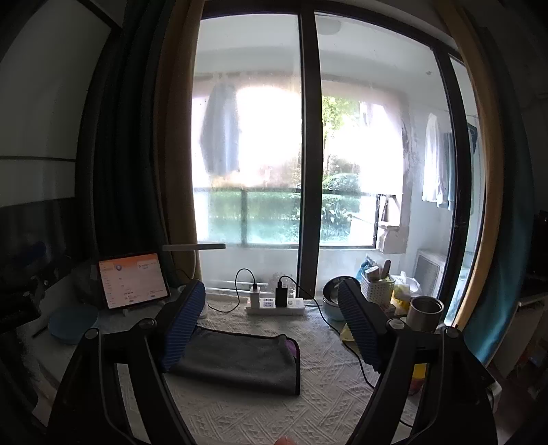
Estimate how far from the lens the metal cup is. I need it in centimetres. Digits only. 33.4
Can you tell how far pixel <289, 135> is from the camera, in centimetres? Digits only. 76.7
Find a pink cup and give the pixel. pink cup not visible
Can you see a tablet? yep
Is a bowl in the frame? yep
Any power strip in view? yep
